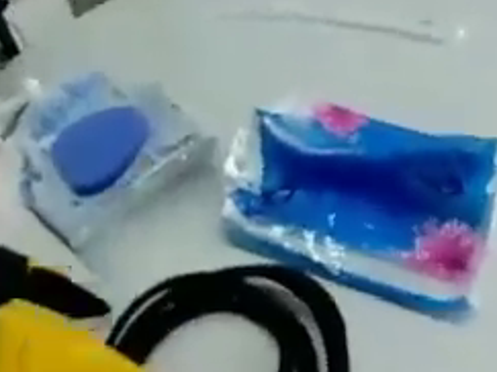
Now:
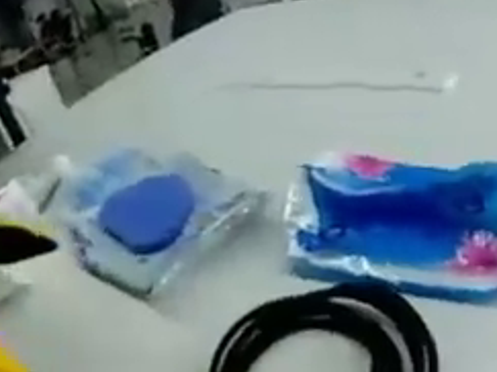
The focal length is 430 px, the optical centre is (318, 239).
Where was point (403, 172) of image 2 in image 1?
[376, 132]
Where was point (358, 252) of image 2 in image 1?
[299, 224]
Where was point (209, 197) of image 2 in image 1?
[159, 137]
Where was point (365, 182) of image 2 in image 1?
[329, 140]
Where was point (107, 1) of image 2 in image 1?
out of view
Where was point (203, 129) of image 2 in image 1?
[182, 58]
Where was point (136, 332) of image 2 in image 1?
hidden
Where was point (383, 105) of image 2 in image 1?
[378, 50]
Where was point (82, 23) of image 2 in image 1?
out of view
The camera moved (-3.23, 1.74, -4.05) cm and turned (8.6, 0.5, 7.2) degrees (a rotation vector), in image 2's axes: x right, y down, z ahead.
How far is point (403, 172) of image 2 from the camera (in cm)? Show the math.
Match in image 1: (376, 132)
Lens distortion: small
With the camera's turn undone = (376, 132) rotated by (-8.6, -0.5, -7.2) degrees = (361, 193)
Disparity in x = 361 - 403 = -42 px
Pixels from centre = 361 - 318 = 43 px
Depth = (focal length * move right - pixels from centre * move ahead) / disparity = (430 * (-3.23) - 43 * (-4.05)) / (-42) = (-1388.9 - (-174.15)) / (-42) = -1214.75 / (-42) = 28.9 cm
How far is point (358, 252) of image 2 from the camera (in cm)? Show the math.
Match in image 1: (299, 224)
Lens distortion: small
With the camera's turn undone = (299, 224) rotated by (-8.6, -0.5, -7.2) degrees = (297, 291)
Disparity in x = 297 - 358 = -61 px
Pixels from centre = 297 - 318 = -21 px
Depth = (focal length * move right - pixels from centre * move ahead) / disparity = (430 * (-3.23) - (-21) * (-4.05)) / (-61) = (-1388.9 - 85.05) / (-61) = -1473.95 / (-61) = 24.2 cm
